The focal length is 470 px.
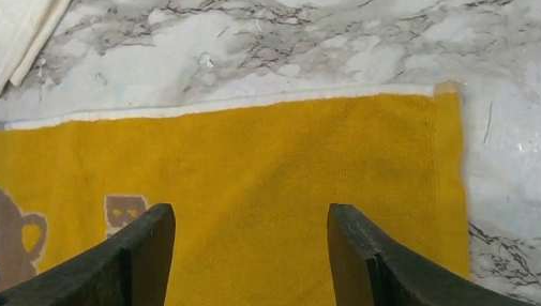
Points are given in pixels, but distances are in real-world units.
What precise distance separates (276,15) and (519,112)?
0.465 ft

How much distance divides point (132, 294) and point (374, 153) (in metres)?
0.17

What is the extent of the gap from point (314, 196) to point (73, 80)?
0.20m

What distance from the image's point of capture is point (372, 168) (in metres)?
0.25

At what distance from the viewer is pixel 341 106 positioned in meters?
0.26

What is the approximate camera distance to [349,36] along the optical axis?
25.7cm

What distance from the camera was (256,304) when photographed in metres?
0.27

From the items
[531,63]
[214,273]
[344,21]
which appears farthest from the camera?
[214,273]

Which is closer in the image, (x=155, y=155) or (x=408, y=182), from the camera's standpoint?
(x=408, y=182)

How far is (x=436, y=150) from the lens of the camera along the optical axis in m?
0.24

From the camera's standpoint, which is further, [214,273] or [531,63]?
[214,273]

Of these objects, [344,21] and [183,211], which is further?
[183,211]

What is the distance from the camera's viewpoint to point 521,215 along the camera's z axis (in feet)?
0.72

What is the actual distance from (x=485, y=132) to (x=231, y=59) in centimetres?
15.0

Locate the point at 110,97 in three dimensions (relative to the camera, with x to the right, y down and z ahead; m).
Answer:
(-0.111, -0.038, 0.324)

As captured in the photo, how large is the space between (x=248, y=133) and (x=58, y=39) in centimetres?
17.5

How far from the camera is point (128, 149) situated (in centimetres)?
31.5

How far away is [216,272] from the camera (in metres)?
0.28

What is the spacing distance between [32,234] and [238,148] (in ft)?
0.60

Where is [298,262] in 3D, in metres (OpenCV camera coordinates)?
(0.016, 0.062, 0.264)

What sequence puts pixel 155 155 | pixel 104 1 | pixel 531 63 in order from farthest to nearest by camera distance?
pixel 104 1
pixel 155 155
pixel 531 63

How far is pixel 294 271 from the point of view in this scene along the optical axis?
0.869ft

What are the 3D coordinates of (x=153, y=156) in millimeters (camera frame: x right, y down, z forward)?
(-77, 2, 306)
